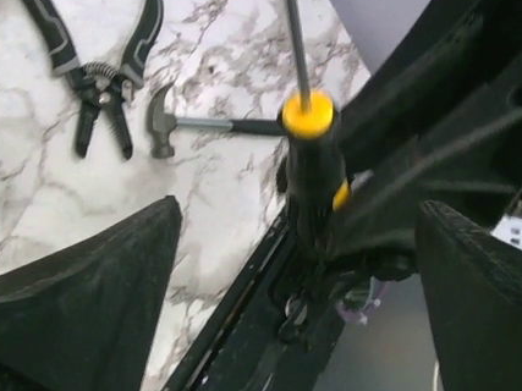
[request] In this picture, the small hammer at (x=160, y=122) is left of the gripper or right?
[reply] left
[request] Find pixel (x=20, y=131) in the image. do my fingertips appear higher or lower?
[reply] lower
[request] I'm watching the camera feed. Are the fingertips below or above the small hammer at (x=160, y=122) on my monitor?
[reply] below
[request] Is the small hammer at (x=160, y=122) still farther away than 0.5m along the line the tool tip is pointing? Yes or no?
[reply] no
